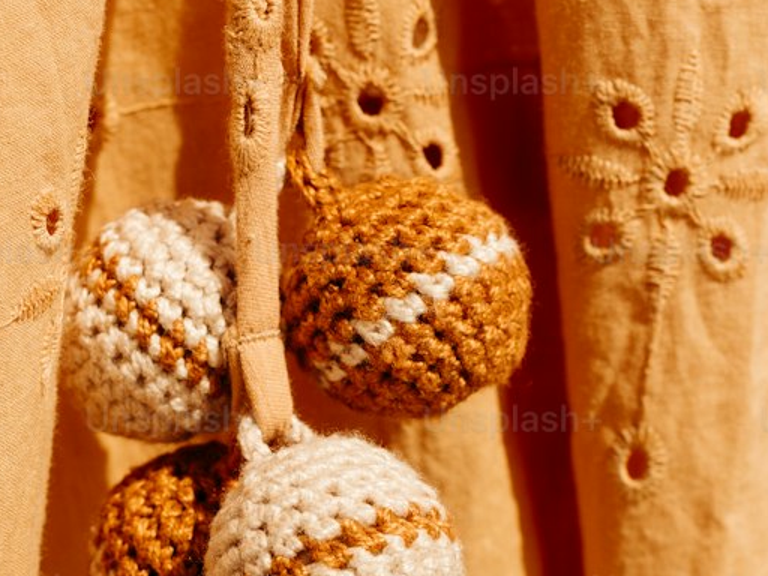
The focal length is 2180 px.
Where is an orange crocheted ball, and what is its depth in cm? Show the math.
Position in the image: (405, 294)
Opposite edges: (293, 174), (509, 377)
Apparent size = √((509 − 293)² + (377 − 174)²) = 296 px
Actual size ≈ 3.2 cm
Distance = focal length × actual size / apparent size = 2180 × 3.2 / 296 = 23.6 cm
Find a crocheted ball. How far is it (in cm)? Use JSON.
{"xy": [333, 569], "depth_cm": 22.0}
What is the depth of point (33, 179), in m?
0.230
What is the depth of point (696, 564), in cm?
28.2
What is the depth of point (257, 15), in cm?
23.6
